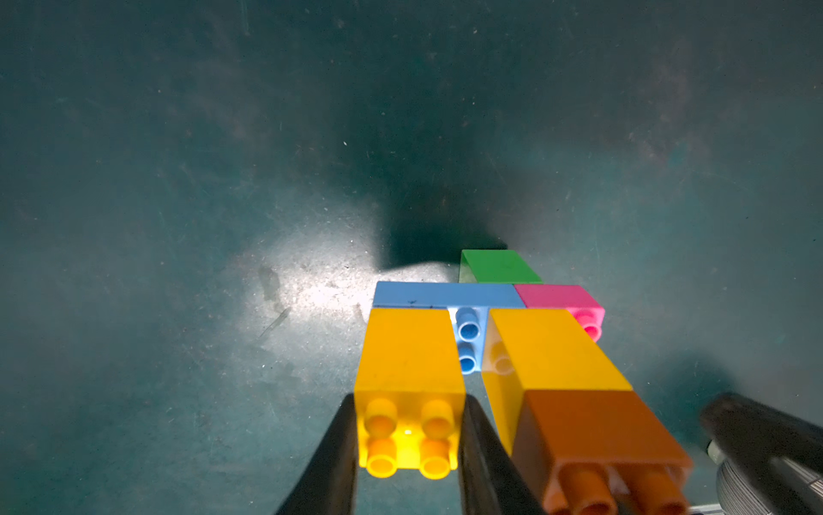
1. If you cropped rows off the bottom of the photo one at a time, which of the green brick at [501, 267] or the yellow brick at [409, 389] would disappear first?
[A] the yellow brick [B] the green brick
A
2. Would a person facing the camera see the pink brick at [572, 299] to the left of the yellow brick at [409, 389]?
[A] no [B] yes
B
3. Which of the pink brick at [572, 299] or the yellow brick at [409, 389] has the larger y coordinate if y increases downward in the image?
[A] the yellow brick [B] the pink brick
A
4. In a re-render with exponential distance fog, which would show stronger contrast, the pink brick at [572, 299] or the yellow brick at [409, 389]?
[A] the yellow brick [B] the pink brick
A
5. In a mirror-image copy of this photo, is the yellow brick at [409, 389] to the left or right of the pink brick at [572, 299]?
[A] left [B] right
B
